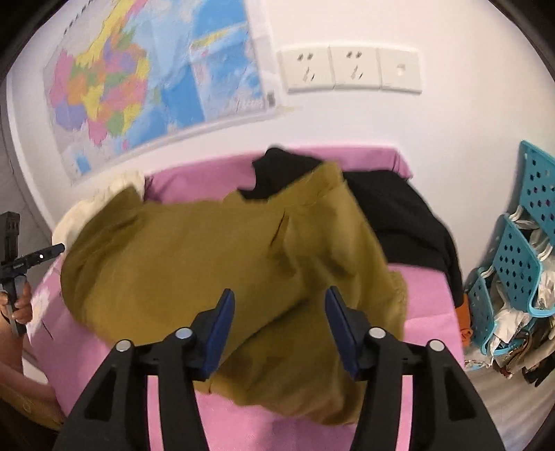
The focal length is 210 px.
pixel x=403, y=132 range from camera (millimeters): 310
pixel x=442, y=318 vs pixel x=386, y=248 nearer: pixel x=442, y=318
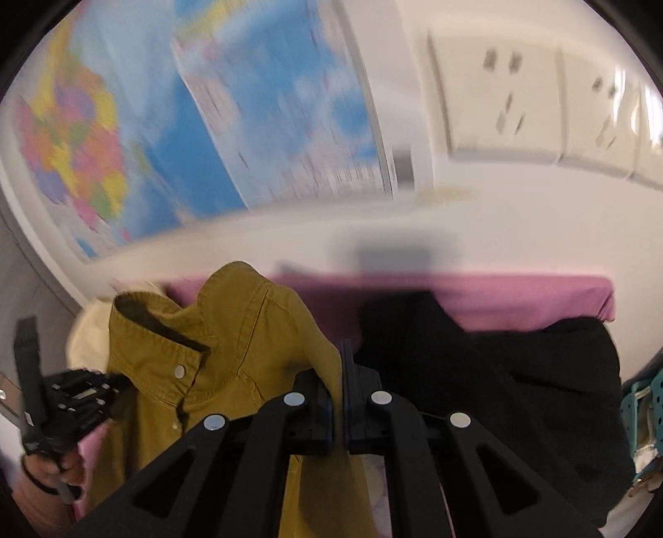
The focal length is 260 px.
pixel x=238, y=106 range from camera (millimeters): 121
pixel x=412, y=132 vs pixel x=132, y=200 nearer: pixel x=412, y=132
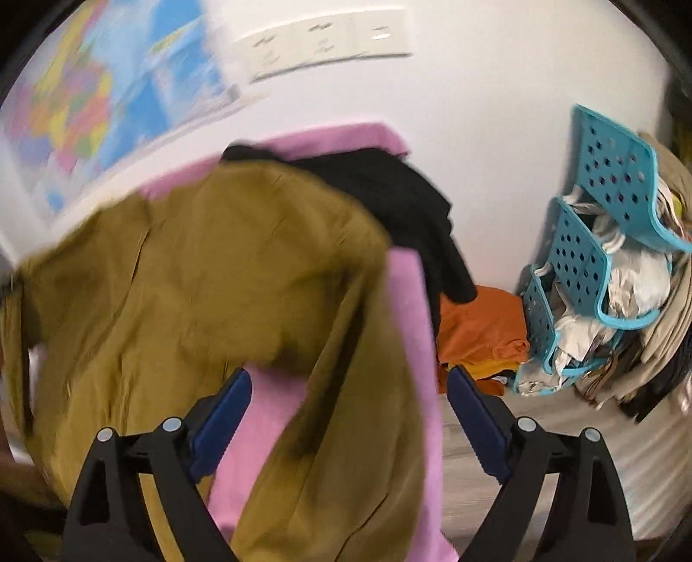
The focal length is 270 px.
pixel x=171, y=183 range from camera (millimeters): 402
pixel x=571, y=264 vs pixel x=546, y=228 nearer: pixel x=571, y=264
